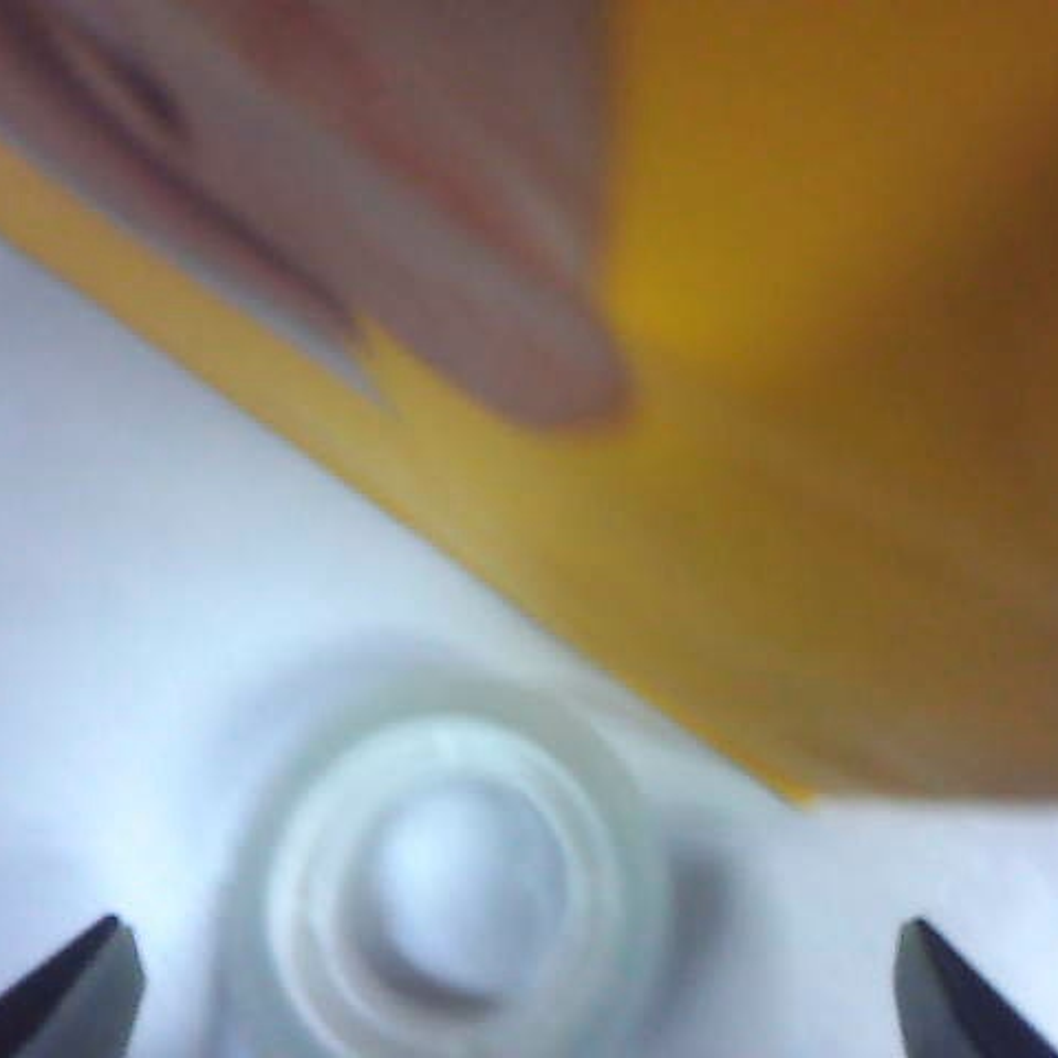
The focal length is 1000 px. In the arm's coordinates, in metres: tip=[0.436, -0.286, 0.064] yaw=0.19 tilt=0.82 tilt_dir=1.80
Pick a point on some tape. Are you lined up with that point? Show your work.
Tape: pixel (463, 882)
Going straight down, the gripper lands at: (538, 915)
Error right in the image ≈ -0.009 m
Error up in the image ≈ 0.004 m
Image right, in the arm's axes = (cos(yaw), sin(yaw)) = (cos(0.19), sin(0.19)) = (0.982, 0.189)
Image up, in the arm's axes = (-sin(yaw), cos(yaw)) = (-0.189, 0.982)
Move = error right × image right + error up × image up = -0.009 × (0.982, 0.189) + 0.004 × (-0.189, 0.982) = (-0.010, 0.002) m
Target = tip + move = (0.436, -0.286) + (-0.010, 0.002) = (0.426, -0.284) m
Distance to move = √((-0.010)² + 0.002²) = 0.010 m
Lined up (within 0.02 m)? 0.010 < 0.02, so yes
